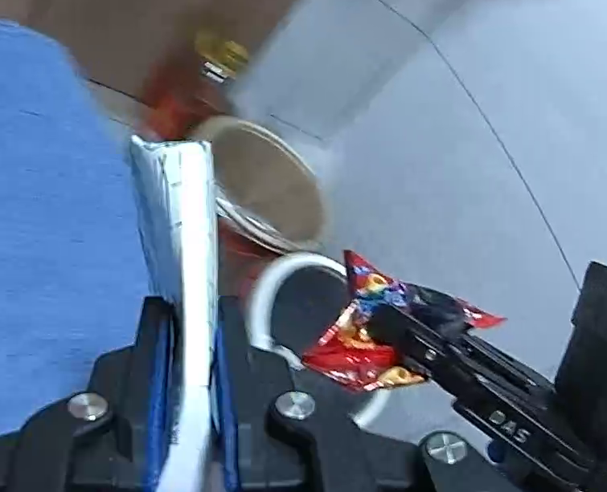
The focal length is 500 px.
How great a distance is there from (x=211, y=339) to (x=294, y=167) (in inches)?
33.16

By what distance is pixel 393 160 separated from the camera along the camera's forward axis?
0.821m

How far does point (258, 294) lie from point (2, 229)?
14.40 inches

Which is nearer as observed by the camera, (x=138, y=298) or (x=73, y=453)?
(x=73, y=453)

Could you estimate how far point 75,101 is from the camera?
355 mm

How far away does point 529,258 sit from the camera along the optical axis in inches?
23.19

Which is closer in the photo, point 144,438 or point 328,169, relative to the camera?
point 144,438

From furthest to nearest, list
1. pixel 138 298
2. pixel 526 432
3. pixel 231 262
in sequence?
1. pixel 231 262
2. pixel 138 298
3. pixel 526 432

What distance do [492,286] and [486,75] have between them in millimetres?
315

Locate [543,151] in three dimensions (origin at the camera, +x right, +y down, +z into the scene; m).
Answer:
(0.327, -0.112, 0.595)

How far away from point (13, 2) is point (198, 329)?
0.954 m

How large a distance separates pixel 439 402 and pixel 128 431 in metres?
0.634

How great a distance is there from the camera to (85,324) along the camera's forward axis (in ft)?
0.883

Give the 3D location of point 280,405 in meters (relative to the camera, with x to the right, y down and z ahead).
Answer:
(-0.003, 0.027, 0.080)

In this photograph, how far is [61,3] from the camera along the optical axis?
2.525ft

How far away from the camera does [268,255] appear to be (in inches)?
29.19

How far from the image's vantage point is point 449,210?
70.8 centimetres

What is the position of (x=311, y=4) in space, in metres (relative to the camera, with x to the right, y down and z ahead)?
(0.031, -0.457, 0.866)

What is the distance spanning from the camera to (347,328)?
259 millimetres

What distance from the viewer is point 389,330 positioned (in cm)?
25.7

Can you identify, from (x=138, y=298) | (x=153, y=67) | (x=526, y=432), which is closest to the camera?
(x=526, y=432)

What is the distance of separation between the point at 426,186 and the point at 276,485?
28.51 inches

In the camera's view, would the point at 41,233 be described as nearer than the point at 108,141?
Yes
